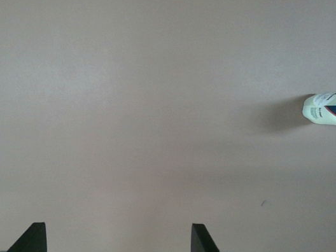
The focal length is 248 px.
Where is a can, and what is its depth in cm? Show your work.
Position in the image: (320, 109)
Edges: (318, 94), (318, 123)
Size in pixels = 123 - 94 = 29 px
Actual size ~ 6.7 cm
Depth = focal length * actual size / size in pixels = 248 * 6.7 / 29 = 57.3 cm
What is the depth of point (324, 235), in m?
0.659
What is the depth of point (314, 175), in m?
0.637
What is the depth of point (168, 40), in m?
0.604
